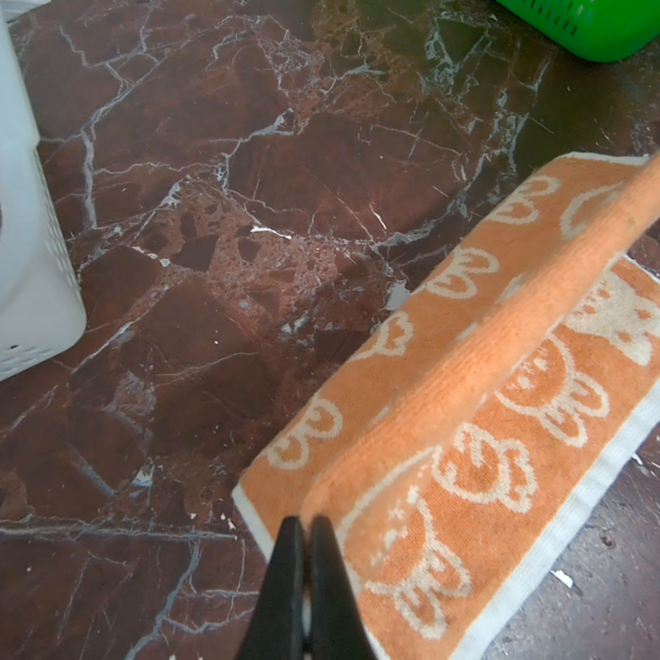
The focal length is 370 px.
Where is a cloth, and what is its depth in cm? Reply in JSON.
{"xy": [457, 450], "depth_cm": 19.3}
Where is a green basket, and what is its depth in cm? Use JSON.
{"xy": [600, 28], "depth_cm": 25.9}
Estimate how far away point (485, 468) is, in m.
0.191
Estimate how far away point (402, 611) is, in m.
0.169
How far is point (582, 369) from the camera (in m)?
0.206
